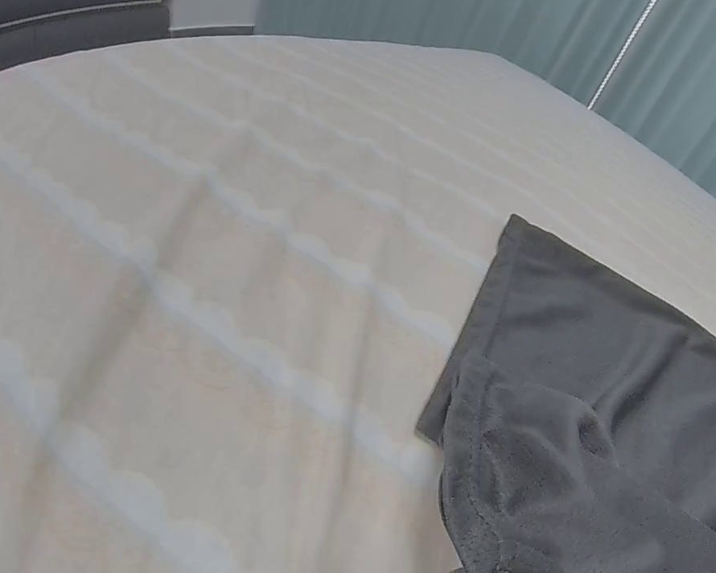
what depth is the spot at pixel 585,470 at
(in cm) Digits only.
15.5

Estimate the real-world distance between the spot at pixel 626,183 and the spot at pixel 109,449. (in cm) Digits only.
72.3

In terms of depth, which comes first from the camera: the spot at pixel 661,241 or the spot at pixel 109,449?
spot at pixel 109,449

Quick one: depth of the spot at pixel 209,132? (in cm) Digits only.
32.3

Pick the nearer of the spot at pixel 640,169 and the spot at pixel 626,183.
spot at pixel 626,183

